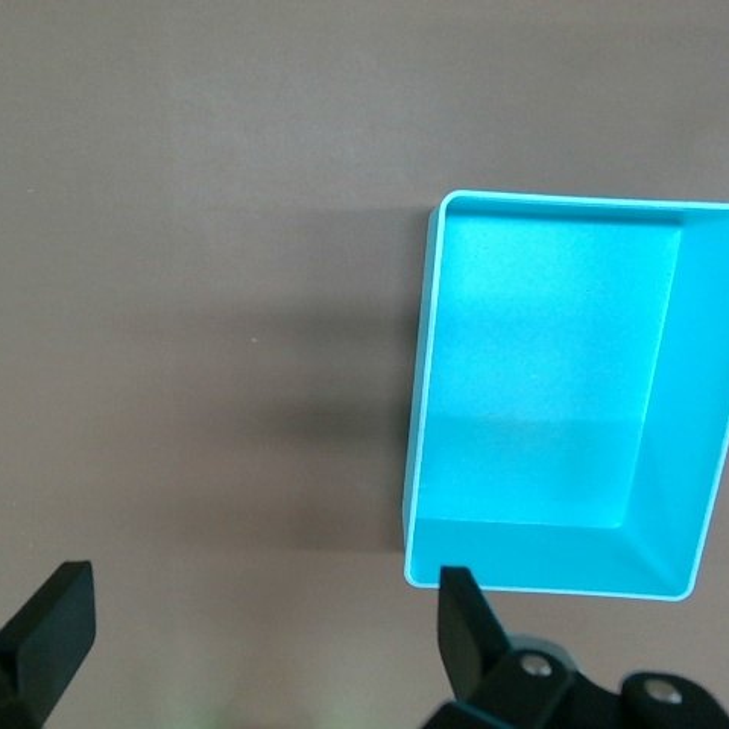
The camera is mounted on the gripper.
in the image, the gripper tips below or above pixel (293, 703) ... Above.
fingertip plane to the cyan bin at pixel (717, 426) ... 29 cm.
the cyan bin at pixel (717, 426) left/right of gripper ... Right.
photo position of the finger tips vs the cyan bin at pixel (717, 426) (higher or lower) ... Lower.
